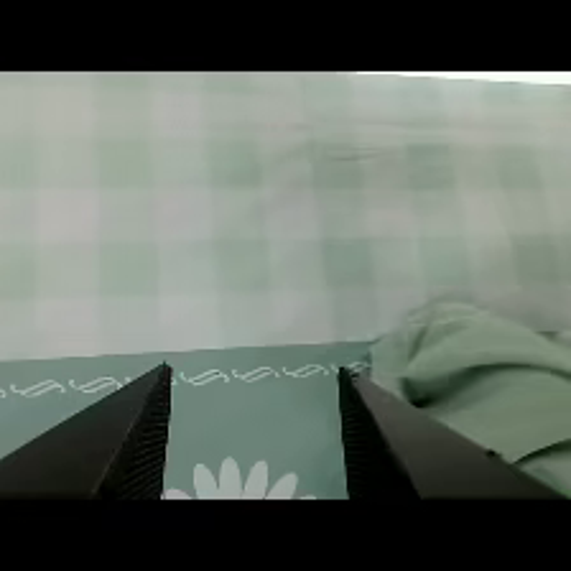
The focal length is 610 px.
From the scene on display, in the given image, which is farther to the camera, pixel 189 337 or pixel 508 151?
pixel 508 151

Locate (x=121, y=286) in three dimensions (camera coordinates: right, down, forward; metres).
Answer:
(-0.096, -0.006, 0.406)

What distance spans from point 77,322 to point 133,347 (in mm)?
39

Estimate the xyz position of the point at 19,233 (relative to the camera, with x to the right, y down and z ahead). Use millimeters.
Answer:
(-162, -41, 402)

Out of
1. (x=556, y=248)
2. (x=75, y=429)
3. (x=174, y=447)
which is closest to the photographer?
(x=75, y=429)

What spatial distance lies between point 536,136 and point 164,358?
0.356m

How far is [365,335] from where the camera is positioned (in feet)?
1.423

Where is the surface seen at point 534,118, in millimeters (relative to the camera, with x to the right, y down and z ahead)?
(225, -149, 513)

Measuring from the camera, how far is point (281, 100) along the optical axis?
47.0cm

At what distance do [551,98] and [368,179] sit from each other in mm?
192

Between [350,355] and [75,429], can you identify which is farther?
[350,355]

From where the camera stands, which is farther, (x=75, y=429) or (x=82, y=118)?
(x=82, y=118)

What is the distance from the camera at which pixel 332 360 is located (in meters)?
0.424

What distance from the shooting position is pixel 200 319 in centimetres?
41.2

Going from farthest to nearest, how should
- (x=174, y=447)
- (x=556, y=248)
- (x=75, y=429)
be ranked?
(x=556, y=248) → (x=174, y=447) → (x=75, y=429)

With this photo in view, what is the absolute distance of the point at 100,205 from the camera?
419 millimetres

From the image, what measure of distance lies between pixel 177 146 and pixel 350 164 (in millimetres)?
131

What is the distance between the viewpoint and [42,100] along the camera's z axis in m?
0.431

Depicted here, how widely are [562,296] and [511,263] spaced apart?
0.156 feet

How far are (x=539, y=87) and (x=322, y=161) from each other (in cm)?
21.4

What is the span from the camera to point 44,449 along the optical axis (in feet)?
0.262

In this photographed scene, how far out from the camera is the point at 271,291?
0.427 m

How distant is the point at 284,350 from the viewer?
16.47 inches
